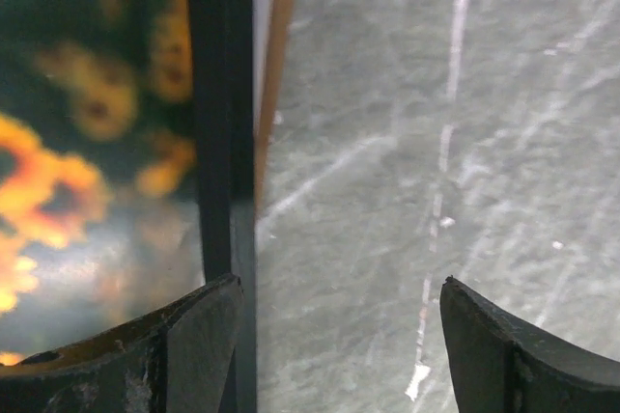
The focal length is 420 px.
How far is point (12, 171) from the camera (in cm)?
17.1
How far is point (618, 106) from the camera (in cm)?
29.5
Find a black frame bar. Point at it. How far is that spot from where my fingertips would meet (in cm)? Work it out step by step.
Where the fingertips would meet: pixel (339, 283), depth: about 14.9 cm
Black frame bar: pixel (222, 127), depth: about 19.4 cm
Ahead = object depth - fingertip depth = 19.4 - 14.9 = 4.5 cm
Right of the fingertips: about -5.6 cm
Down from the fingertips: about -6.7 cm
Straight-line distance = sqrt(ahead^2 + right^2 + down^2) = sqrt(4.5^2 + (-5.6)^2 + (-6.7)^2) = 9.8 cm
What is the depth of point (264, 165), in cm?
21.3
